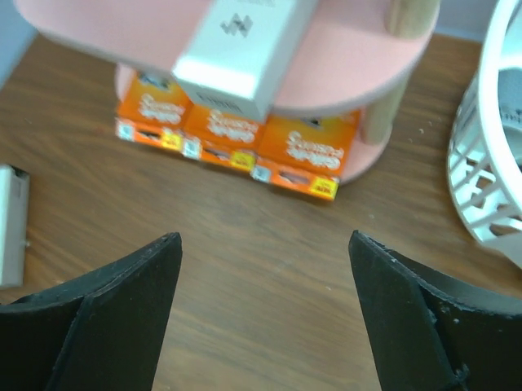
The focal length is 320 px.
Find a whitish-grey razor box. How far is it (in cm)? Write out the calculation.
Pixel: (245, 49)
Edges: (199, 26), (287, 65)
Size in the image = √((287 − 199)² + (65 − 26)²) = 96 px
Actual size ≈ 6.2 cm
Distance = focal length × actual size / size in the image = 320 × 6.2 / 96 = 20.7 cm
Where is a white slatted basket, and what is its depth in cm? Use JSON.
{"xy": [489, 163], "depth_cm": 23.0}
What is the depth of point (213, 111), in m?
0.397
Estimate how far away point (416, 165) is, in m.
0.385
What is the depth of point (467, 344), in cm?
6.3
